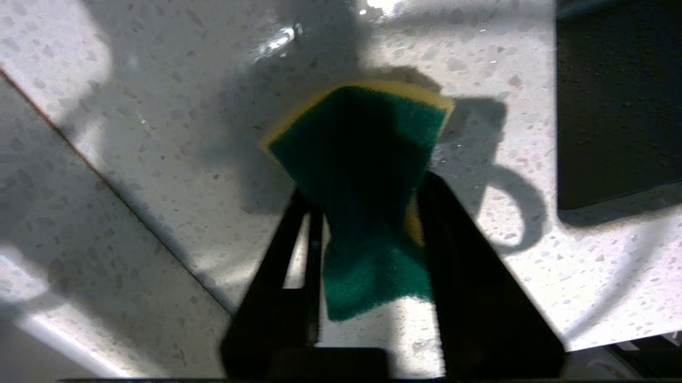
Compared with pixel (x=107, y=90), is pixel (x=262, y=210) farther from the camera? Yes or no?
yes
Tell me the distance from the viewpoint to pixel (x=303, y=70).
11.1 centimetres
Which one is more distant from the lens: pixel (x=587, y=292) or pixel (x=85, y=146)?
pixel (x=587, y=292)
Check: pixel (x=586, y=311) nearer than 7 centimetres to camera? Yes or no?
no
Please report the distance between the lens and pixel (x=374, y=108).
10.5 centimetres
